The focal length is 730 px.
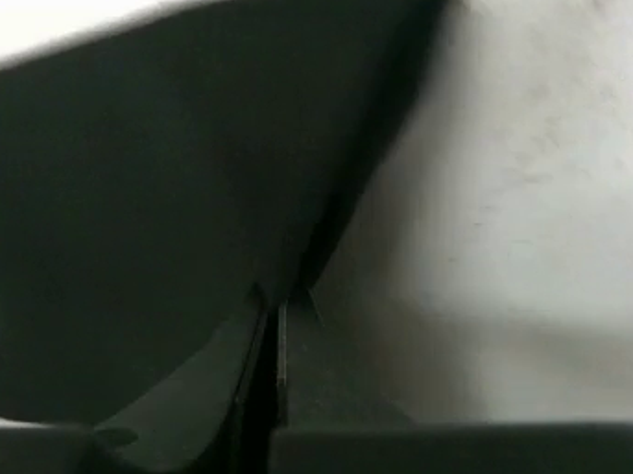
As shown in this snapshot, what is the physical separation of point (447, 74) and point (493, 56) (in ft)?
0.04

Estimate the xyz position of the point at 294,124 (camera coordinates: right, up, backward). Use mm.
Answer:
(-6, 30, -194)

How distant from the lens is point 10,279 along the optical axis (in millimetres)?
294

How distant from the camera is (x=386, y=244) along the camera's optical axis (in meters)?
0.19

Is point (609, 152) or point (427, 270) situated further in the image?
point (427, 270)

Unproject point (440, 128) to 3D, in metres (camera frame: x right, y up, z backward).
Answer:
(0.030, 0.027, -0.177)

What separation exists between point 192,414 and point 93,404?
0.21 metres

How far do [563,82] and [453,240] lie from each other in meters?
0.05

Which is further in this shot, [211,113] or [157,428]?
[211,113]

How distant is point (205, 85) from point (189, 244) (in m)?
0.05

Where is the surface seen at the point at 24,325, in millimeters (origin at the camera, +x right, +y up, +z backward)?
(-118, -36, -293)

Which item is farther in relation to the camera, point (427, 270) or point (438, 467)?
point (427, 270)

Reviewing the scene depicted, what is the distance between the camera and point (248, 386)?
0.09 meters

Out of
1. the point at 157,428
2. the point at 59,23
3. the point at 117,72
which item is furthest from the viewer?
the point at 59,23

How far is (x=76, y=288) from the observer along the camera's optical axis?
27.1cm

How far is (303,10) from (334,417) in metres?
0.13

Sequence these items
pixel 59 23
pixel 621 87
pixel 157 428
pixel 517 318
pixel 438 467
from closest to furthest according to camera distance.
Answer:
pixel 438 467 → pixel 157 428 → pixel 621 87 → pixel 517 318 → pixel 59 23

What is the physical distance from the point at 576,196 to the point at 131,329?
0.16m

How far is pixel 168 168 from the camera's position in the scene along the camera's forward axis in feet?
0.75

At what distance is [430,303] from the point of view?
0.19 meters

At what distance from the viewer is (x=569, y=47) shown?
0.500 feet

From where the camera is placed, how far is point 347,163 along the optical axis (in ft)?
0.61

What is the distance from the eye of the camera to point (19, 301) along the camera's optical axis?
0.29m
